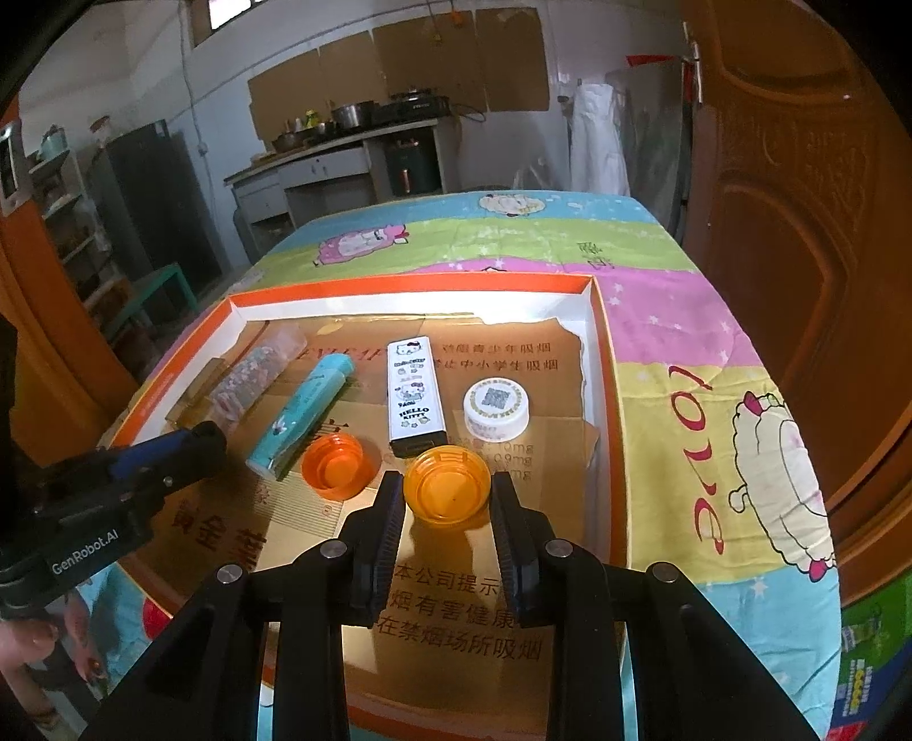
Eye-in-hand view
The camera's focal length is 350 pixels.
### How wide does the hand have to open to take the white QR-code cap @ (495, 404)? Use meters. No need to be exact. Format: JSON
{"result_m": 0.03}

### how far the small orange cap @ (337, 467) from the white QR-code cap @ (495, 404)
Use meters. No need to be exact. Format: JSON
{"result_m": 0.08}

